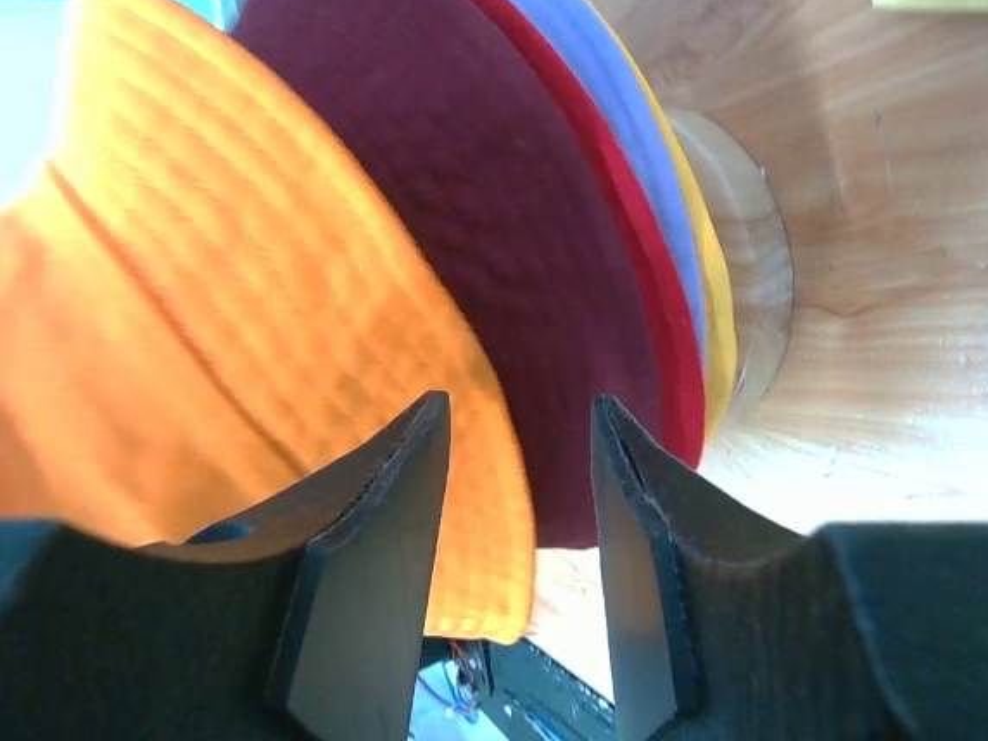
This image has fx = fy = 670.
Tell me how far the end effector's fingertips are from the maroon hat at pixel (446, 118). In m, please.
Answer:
0.078 metres
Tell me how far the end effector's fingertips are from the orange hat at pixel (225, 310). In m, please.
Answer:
0.075 metres
